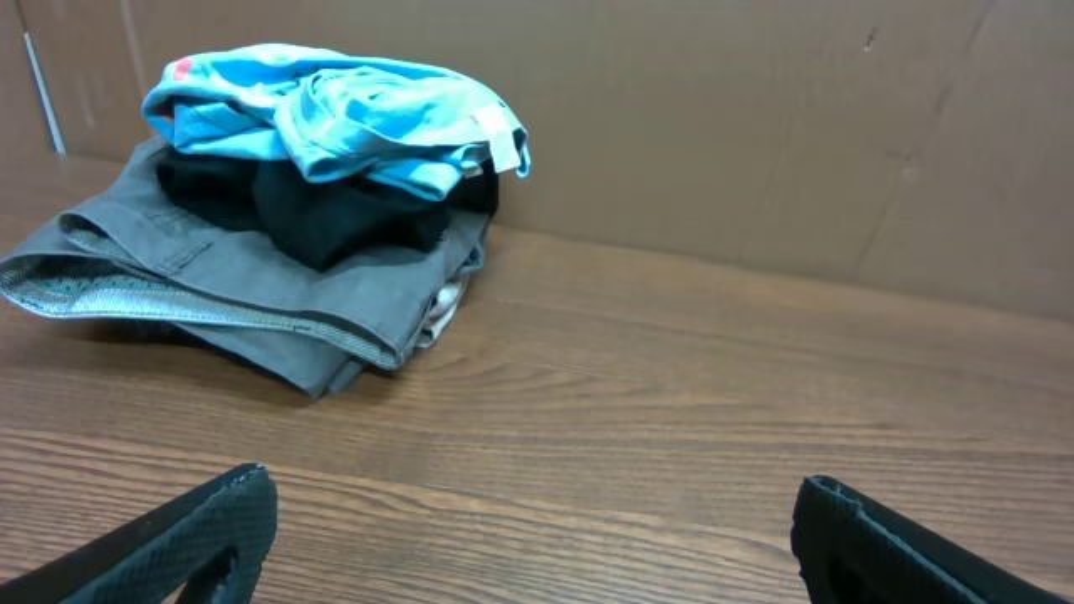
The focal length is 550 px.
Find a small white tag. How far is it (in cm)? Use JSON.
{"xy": [490, 118], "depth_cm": 38.2}
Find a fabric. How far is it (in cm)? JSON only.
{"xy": [326, 218], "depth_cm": 32.2}
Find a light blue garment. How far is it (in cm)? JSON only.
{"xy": [393, 119], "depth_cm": 33.7}
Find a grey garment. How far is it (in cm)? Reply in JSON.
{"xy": [128, 259], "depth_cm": 30.5}
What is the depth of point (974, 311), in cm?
62.6
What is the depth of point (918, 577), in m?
0.066
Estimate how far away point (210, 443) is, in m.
0.300
